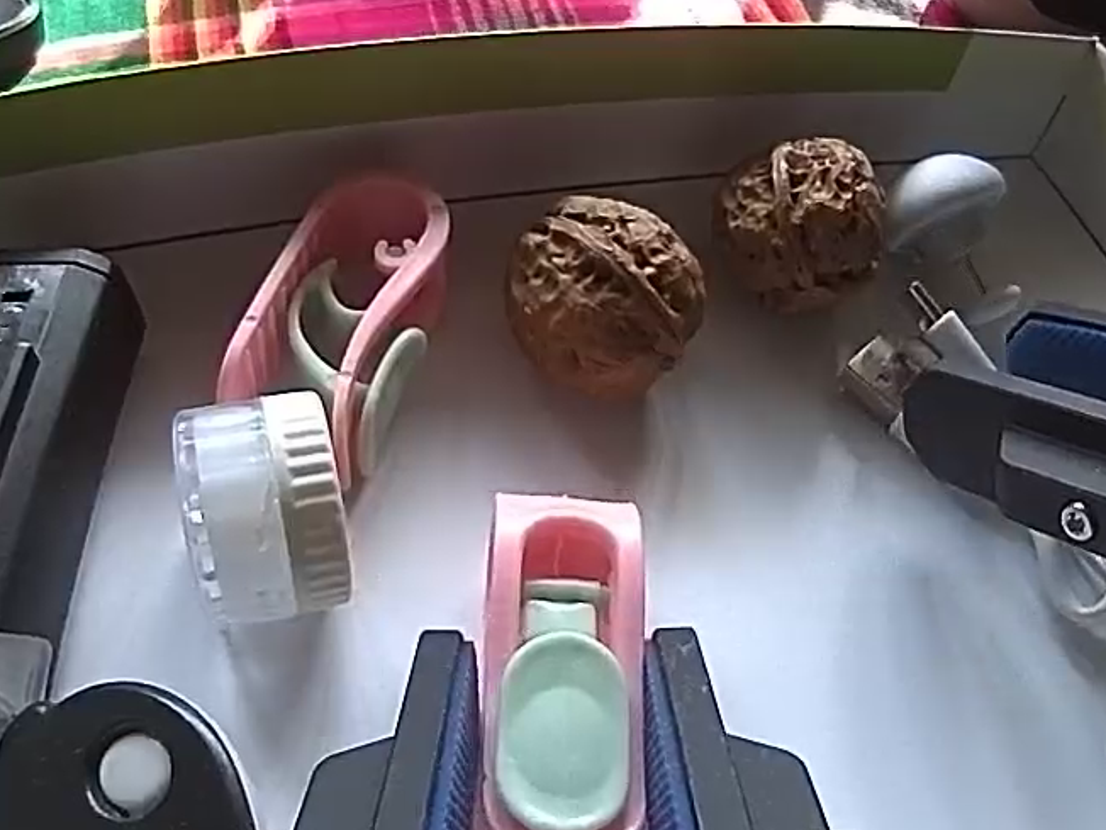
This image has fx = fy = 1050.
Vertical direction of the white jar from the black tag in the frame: up
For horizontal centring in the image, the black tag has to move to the right.
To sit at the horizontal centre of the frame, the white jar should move right.
